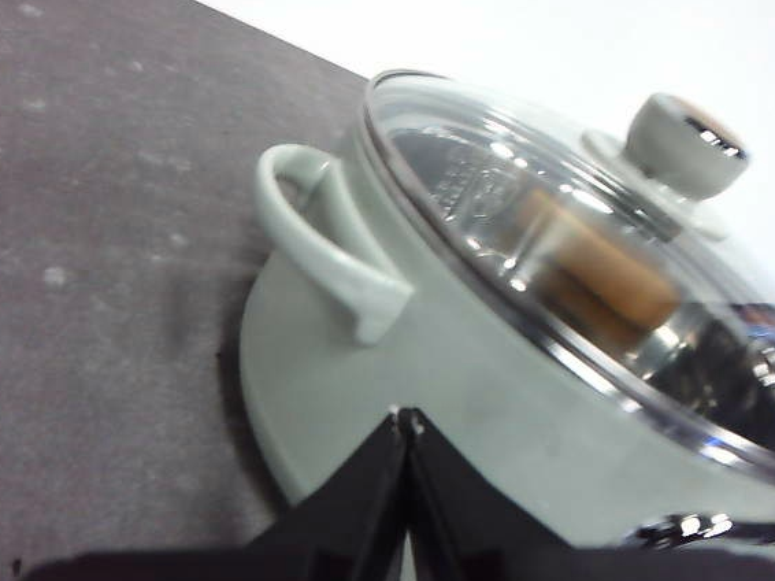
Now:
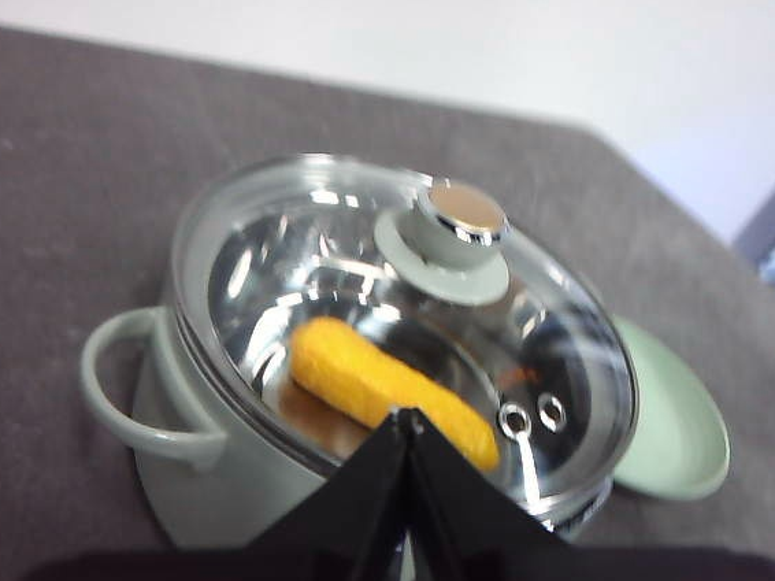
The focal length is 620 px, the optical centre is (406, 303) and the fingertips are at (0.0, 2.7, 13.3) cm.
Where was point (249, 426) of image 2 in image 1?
[452, 275]
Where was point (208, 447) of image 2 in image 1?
[387, 299]
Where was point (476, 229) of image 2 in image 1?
[726, 138]
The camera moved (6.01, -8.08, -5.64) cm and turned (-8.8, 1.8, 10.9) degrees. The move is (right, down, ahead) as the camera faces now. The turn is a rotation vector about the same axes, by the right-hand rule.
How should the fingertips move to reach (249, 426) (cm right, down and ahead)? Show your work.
Same point in image 1: (452, 275)
Lens distortion: small
With the camera's turn undone = (452, 275) rotated by (8.8, -1.8, -10.9) degrees = (418, 172)
Shift in y = 172 − 426 = -254 px
Pixels from centre = 172 − 303 = -131 px
Depth = (focal length × move down − pixels from centre × move ahead) / shift = (620 × (-8.08) − (-131) × (-5.64)) / (-254) = (-5009.6 − 738.84) / (-254) = -5748.44 / (-254) = 22.6 cm
Right of the camera = (x − centre x) × depth / focal length = (249 − 406) × 22.6 / 620 = -5.7 cm
Down from the camera = (y − centre y) × depth / focal length = (426 − 303) × 22.6 / 620 = 4.5 cm
Offset = (right, down, depth) − fingertips = (-5.7, 4.5, 22.6) − (0.0, 2.7, 13.3) = (-5.7, 1.8, 9.3) cm
Between the fingers? no
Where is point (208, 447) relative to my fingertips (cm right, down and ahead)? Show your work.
Same point in image 1: (387, 299)
Lens distortion: small
With the camera's turn undone = (387, 299) rotated by (8.8, -1.8, -10.9) degrees = (358, 209)
Shift in y = 209 − 447 = -238 px
Pixels from centre = 209 − 303 = -94 px
Depth = (focal length × move down − pixels from centre × move ahead) / shift = (620 × (-8.08) − (-94) × (-5.64)) / (-238) = (-5009.6 − 530.16) / (-238) = -5539.76 / (-238) = 23.3 cm
Right of the camera = (x − centre x) × depth / focal length = (208 − 406) × 23.3 / 620 = -7.4 cm
Down from the camera = (y − centre y) × depth / focal length = (447 − 303) × 23.3 / 620 = 5.4 cm
Offset = (right, down, depth) − fingertips = (-7.4, 5.4, 23.3) − (0.0, 2.7, 13.3) = (-7.4, 2.7, 10.0) cm
Between the fingers? no
